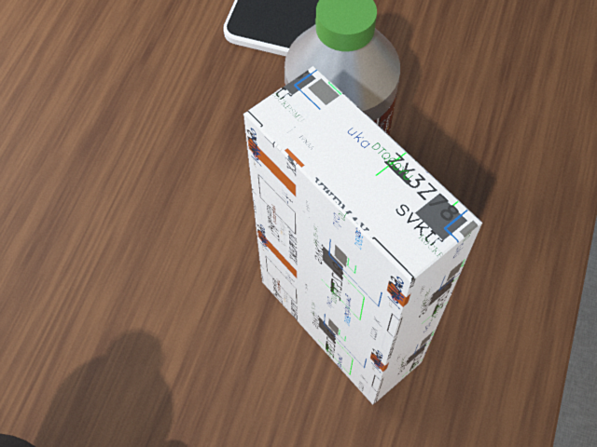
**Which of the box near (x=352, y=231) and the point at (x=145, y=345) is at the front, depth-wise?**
The box near (x=352, y=231) is nearer.

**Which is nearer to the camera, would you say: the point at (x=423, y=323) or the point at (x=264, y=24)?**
I'd say the point at (x=423, y=323).

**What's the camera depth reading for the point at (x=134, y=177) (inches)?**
Somewhere near 20.6 in.

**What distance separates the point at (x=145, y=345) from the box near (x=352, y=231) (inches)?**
That's roughly 8.0 in.

